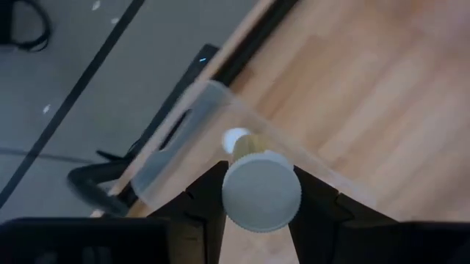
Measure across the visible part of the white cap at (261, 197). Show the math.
True size ~ 2.8 cm
Opposite edges: (255, 153), (267, 231)
Size in pixels = sqrt((267 - 255)**2 + (231 - 153)**2) = 79 px
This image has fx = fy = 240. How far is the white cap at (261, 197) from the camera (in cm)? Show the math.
Depth = focal length * true size / size in pixels = 240 * 2.8 / 79 = 8.5 cm
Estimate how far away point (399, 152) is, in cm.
24.8
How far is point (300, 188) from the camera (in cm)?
7.9
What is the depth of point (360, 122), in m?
0.257
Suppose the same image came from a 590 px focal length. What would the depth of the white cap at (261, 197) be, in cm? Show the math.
Depth = focal length * true size / size in pixels = 590 * 2.8 / 79 = 20.9 cm
